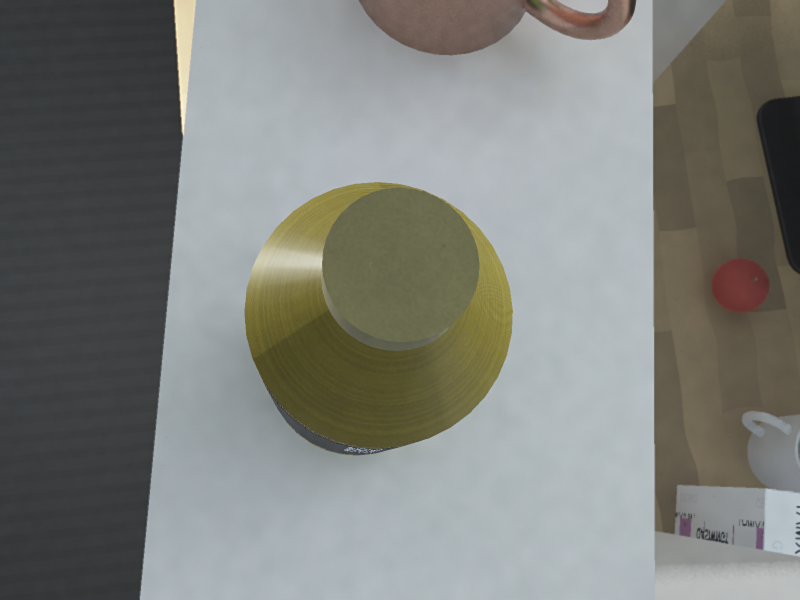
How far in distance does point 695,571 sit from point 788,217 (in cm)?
57.2

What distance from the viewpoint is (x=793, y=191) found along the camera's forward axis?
1105mm

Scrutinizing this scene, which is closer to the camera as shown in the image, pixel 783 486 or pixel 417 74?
pixel 417 74

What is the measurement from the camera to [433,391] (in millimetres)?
211

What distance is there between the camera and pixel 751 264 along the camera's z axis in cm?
103.9

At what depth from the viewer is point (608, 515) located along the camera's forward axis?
1.147 feet

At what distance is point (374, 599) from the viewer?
33.6 cm

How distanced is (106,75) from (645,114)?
1.608m

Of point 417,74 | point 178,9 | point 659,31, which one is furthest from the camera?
point 178,9

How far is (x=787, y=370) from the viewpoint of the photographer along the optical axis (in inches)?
42.32

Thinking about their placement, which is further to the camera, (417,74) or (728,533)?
(728,533)

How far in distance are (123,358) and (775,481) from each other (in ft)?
3.774

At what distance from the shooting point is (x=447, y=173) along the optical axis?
0.368m

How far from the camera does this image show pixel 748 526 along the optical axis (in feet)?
2.821

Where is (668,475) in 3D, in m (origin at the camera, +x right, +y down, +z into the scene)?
(0.299, 0.196, 1.040)

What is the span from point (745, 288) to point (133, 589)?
3.827 ft

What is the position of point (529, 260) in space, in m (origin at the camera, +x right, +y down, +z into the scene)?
(0.051, -0.015, 0.364)
